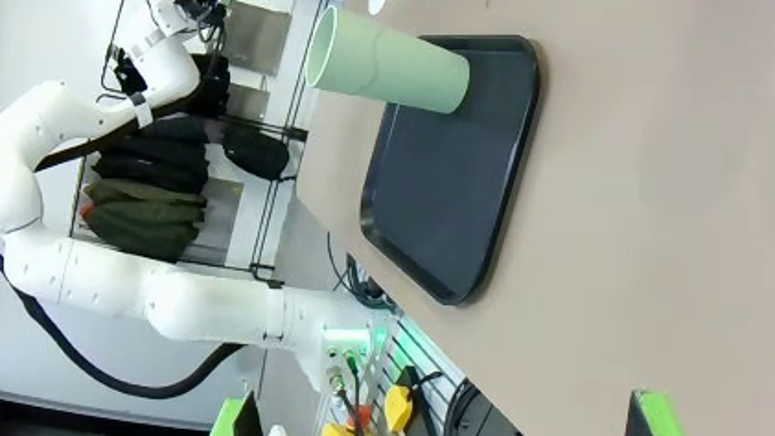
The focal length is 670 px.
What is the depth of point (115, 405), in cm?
457.1
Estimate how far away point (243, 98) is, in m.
4.39
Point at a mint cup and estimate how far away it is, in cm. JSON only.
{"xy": [358, 56], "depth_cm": 62.8}
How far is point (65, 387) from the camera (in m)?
4.36
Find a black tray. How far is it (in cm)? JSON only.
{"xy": [444, 170], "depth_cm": 71.3}
